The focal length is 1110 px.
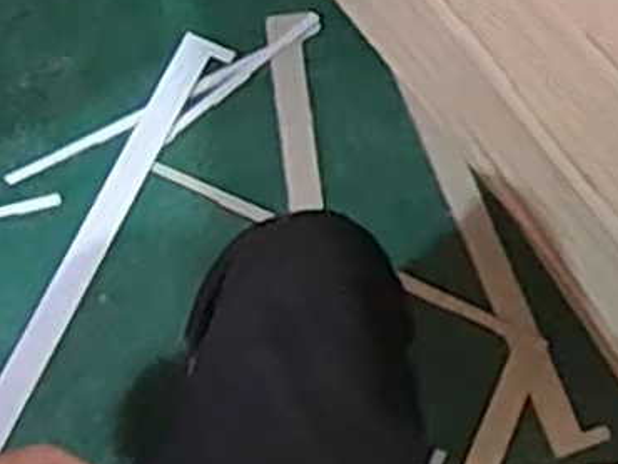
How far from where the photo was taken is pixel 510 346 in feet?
3.523

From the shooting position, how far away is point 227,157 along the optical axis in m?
1.120

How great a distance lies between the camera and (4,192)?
43.46 inches

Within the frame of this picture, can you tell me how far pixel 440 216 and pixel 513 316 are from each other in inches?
4.70

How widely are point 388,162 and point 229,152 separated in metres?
0.161

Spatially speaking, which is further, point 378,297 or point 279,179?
point 279,179

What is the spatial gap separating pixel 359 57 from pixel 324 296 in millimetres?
584

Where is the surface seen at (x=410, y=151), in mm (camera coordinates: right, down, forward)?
(102, -82, 1131)

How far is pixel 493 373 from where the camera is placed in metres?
1.072

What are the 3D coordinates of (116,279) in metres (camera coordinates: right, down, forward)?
(-0.189, 0.046, 1.088)

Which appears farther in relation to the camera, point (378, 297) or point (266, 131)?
point (266, 131)

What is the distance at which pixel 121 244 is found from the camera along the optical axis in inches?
42.94

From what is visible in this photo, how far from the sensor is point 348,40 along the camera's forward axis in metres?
1.159

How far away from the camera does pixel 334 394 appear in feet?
2.003

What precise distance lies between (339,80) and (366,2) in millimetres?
192

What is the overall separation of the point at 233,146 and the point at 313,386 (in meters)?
0.544

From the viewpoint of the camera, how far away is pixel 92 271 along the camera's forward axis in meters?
1.086

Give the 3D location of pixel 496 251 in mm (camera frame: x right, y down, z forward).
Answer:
(185, 18, 1111)

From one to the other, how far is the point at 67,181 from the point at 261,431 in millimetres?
558

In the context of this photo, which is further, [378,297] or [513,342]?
[513,342]

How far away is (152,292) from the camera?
1.096 meters
